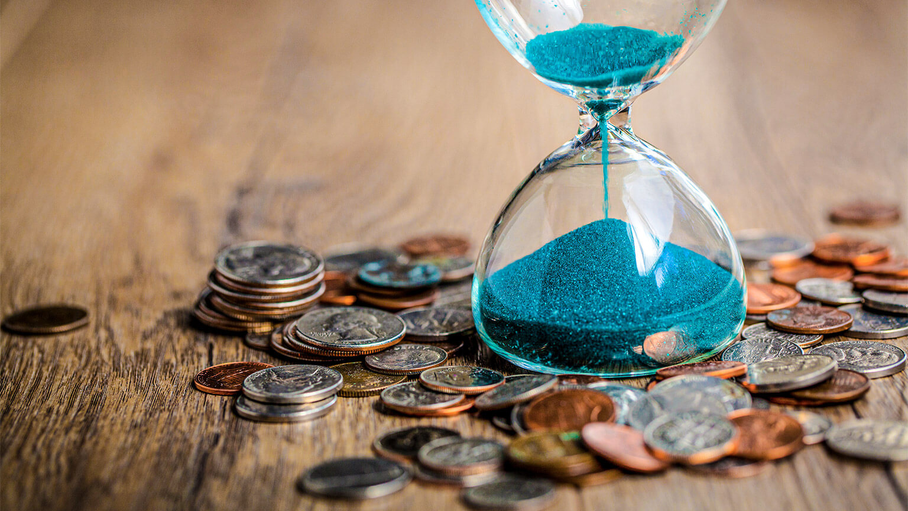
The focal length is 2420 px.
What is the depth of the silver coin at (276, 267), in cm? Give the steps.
Edge pixels: (214, 260), (323, 268)
Physical size ≈ 2.5 cm
Size in pixels = √((323 - 214)² + (268 - 260)²) = 109 px
Distance from the camera = focal length × physical size / size in pixels = 2420 × 2.5 / 109 = 55.5 cm
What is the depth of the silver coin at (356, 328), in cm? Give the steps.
Edge pixels: (294, 327), (405, 327)
Physical size ≈ 2.4 cm
Size in pixels = 405 - 294 = 111 px
Distance from the camera = focal length × physical size / size in pixels = 2420 × 2.4 / 111 = 52.3 cm
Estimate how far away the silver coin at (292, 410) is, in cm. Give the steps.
Edge pixels: (234, 408), (332, 408)
Physical size ≈ 2.0 cm
Size in pixels = 332 - 234 = 98 px
Distance from the camera = focal length × physical size / size in pixels = 2420 × 2.0 / 98 = 49.4 cm
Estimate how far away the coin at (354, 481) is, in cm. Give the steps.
Edge pixels: (300, 478), (410, 478)
Physical size ≈ 2.1 cm
Size in pixels = 410 - 300 = 110 px
Distance from the camera = focal length × physical size / size in pixels = 2420 × 2.1 / 110 = 46.2 cm
